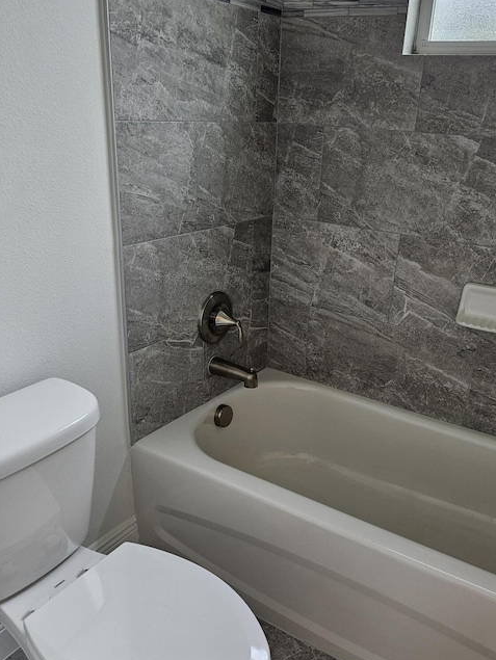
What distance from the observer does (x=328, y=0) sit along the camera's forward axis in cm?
191

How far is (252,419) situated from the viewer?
2.22 meters

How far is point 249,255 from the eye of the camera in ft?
6.97

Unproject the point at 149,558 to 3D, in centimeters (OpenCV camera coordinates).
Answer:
(-23, 54, 137)

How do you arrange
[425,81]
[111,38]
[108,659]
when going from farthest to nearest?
1. [425,81]
2. [111,38]
3. [108,659]

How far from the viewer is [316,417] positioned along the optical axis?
2.27m

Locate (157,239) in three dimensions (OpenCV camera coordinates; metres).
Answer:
(-0.26, -0.26, 1.74)

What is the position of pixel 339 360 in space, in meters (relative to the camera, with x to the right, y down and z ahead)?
(0.34, 0.11, 2.21)

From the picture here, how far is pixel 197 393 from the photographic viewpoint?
2040 mm

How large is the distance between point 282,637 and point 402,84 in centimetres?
171

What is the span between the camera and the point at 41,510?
1319mm

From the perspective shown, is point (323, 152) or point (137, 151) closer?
point (137, 151)

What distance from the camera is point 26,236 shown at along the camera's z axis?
1.42m

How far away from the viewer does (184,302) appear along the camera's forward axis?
6.20 feet

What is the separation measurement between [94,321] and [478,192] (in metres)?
1.19

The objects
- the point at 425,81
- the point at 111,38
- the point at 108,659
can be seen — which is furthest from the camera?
the point at 425,81

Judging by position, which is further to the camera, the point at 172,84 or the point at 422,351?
the point at 422,351

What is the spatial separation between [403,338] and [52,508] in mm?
1262

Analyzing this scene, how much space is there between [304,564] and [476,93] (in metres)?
1.43

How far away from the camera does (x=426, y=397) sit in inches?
80.8

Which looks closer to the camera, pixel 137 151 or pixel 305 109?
pixel 137 151

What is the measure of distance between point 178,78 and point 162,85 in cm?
6

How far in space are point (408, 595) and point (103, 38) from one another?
1.54 meters
